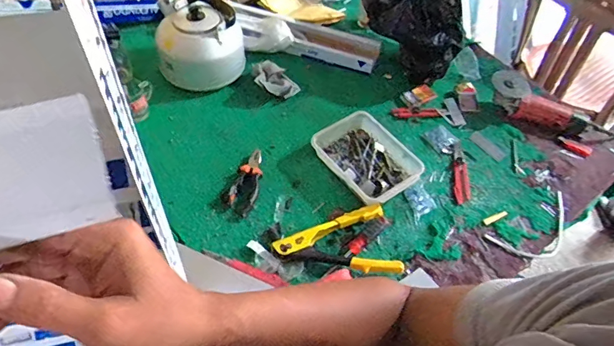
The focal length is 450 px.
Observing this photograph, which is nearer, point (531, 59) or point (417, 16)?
point (417, 16)

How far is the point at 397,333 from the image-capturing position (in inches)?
16.19

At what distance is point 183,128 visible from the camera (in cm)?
109.3

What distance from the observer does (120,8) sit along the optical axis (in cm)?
126.7

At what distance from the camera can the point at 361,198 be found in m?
0.96

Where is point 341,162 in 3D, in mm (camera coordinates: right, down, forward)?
(80, -25, 1035)

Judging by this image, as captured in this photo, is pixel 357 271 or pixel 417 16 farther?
pixel 417 16

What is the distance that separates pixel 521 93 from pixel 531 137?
0.388 ft

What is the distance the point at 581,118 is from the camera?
1169 mm

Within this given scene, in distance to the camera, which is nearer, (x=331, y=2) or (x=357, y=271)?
(x=357, y=271)

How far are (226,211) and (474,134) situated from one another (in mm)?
661

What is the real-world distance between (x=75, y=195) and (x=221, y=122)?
2.844 ft

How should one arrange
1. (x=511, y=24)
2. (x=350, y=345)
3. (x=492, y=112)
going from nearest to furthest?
1. (x=350, y=345)
2. (x=492, y=112)
3. (x=511, y=24)

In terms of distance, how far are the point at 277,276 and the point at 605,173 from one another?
0.87 m

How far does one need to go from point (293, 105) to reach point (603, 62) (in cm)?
121.3

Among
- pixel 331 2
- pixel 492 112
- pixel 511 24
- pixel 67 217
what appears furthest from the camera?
pixel 511 24

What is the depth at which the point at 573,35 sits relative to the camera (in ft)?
4.80

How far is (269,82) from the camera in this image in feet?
3.82

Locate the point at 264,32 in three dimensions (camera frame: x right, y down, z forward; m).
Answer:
(-0.121, -0.401, 1.285)

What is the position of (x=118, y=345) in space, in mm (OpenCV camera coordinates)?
(-105, 96, 250)

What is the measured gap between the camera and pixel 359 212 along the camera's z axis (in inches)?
37.29

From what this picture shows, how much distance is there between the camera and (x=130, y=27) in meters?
1.25

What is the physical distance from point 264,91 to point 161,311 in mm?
934
